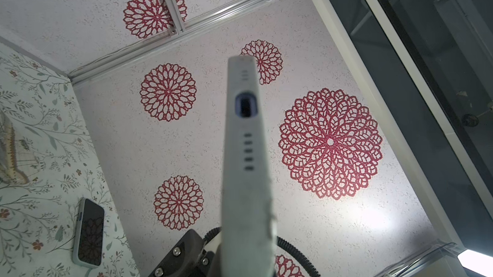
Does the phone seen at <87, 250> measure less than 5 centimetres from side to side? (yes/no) No.
